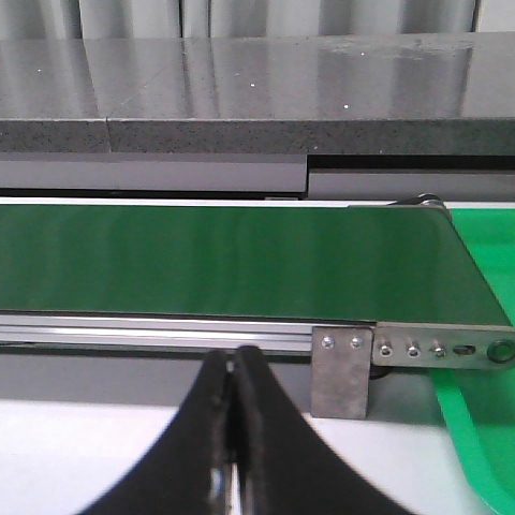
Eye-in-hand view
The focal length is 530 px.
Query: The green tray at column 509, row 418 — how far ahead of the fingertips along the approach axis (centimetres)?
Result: 16.8 centimetres.
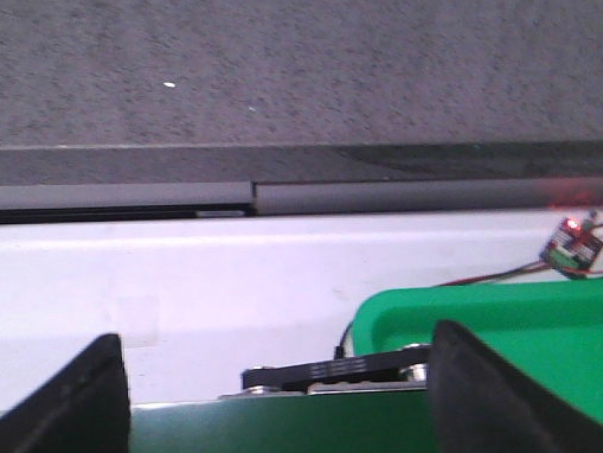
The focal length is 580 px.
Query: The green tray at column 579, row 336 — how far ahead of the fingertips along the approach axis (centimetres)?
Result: 26.2 centimetres.
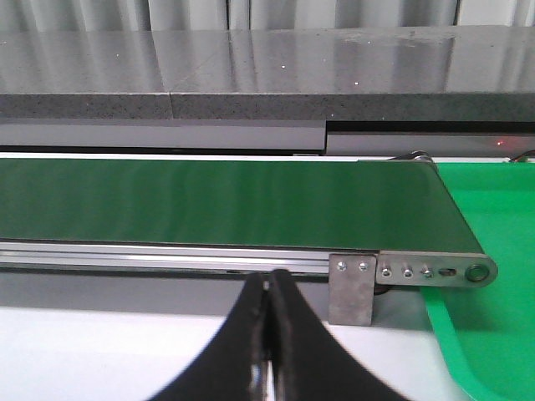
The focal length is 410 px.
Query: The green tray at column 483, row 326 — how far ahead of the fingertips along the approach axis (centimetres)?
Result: 16.8 centimetres.
